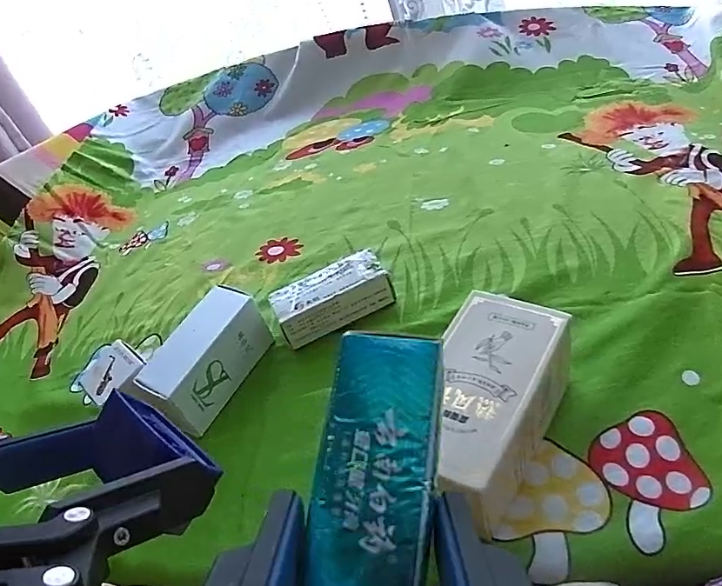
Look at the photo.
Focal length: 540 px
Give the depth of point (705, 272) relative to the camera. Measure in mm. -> 285 millimetres
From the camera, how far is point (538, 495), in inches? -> 9 inches
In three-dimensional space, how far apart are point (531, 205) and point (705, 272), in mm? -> 139 millimetres
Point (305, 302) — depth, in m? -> 0.33 metres
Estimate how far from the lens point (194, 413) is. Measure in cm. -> 30 centimetres
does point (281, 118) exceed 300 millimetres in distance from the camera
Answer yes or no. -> yes
